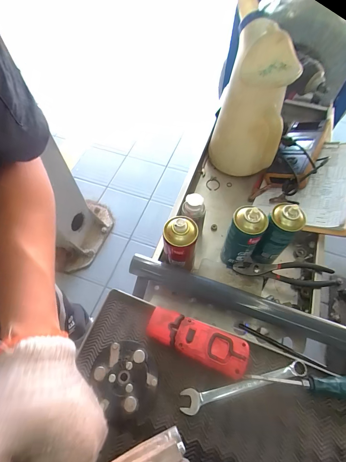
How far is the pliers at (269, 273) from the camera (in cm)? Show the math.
Edge pixels: (232, 267), (340, 279)
Real size across the line of sight: about 22.8 cm
Size in the image = sqrt((340 - 232)^2 + (279 - 267)^2) = 109 px
Focal length: about 250 px
Depth = focal length * real size / size in the image = 250 * 22.8 / 109 = 52.3 cm
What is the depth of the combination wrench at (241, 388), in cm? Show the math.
Edge pixels: (180, 407), (305, 375)
Real size across the line of sight: about 19.8 cm
Size in the image = sqrt((305 - 180)^2 + (407 - 375)^2) = 129 px
Depth = focal length * real size / size in the image = 250 * 19.8 / 129 = 38.4 cm
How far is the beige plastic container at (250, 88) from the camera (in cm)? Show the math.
Edge pixels: (274, 21), (231, 176)
Real size across the line of sight: about 38.5 cm
Size in the image = sqrt((274 - 231)^2 + (176 - 21)^2) = 161 px
Depth = focal length * real size / size in the image = 250 * 38.5 / 161 = 59.8 cm
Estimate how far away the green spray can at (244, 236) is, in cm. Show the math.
Edge pixels: (258, 208), (224, 264)
Real size across the line of sight: about 13.0 cm
Size in the image = sqrt((258 - 224)^2 + (264 - 208)^2) = 66 px
Depth = focal length * real size / size in the image = 250 * 13.0 / 66 = 49.2 cm
